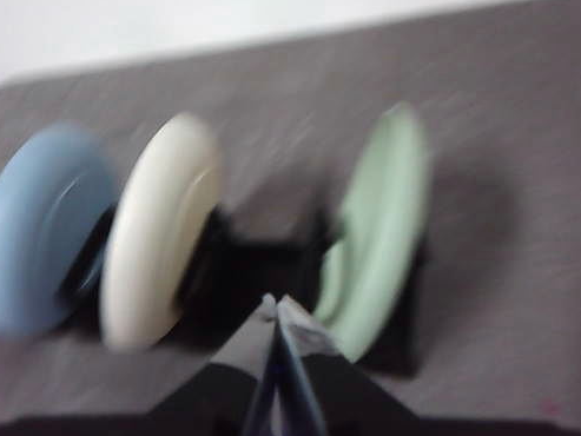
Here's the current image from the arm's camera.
### How far off is pixel x=489, y=195 from whoever took this picture?
0.487 m

### Give the depth of pixel x=579, y=55 relative to the camera.
0.564 m

### camera to pixel x=222, y=355 distance pls
0.100 m

### Determine the additional camera distance of pixel x=110, y=141 over pixel x=367, y=382.
0.662 m

